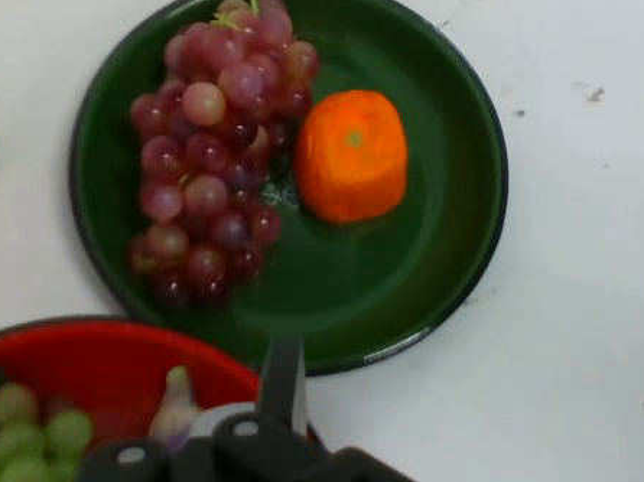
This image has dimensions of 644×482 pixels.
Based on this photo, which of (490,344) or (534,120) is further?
(534,120)

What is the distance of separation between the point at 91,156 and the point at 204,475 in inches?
13.32

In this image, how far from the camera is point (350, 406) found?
17.17 inches

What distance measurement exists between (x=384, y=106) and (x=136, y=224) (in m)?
0.140

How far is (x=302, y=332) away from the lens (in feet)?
1.448

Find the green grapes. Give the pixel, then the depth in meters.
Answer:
[13,475], 0.349 meters

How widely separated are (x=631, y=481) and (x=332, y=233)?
19.6cm

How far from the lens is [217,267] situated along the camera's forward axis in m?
0.418

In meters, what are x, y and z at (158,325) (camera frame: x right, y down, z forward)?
(-0.076, 0.040, 0.411)

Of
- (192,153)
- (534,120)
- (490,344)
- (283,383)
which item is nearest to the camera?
(283,383)

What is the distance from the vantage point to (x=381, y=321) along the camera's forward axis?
439 millimetres

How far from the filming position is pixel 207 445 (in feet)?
0.446

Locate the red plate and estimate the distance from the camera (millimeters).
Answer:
(106, 358), 411 millimeters

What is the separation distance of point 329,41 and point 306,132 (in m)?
0.085

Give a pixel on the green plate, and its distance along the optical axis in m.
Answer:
[451,266], 0.445 m

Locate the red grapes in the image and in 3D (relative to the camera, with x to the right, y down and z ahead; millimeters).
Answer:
(208,143), at (-53, -45, 409)

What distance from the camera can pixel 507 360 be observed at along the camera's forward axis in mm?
449

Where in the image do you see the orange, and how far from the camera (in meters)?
(353, 155), 0.428 meters

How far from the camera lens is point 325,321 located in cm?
44.5

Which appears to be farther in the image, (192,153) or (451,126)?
(451,126)

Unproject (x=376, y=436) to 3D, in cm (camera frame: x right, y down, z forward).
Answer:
(2.7, 9.7, 43.2)

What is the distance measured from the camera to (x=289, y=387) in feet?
0.512
